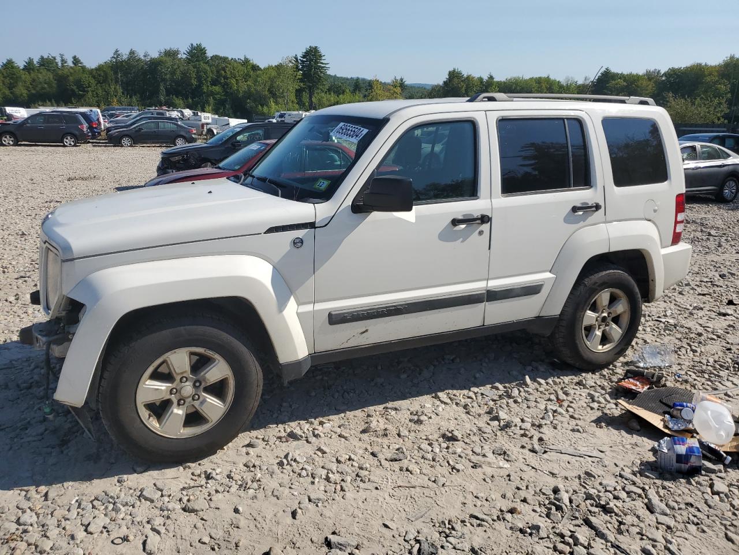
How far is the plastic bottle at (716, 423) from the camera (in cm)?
407.4
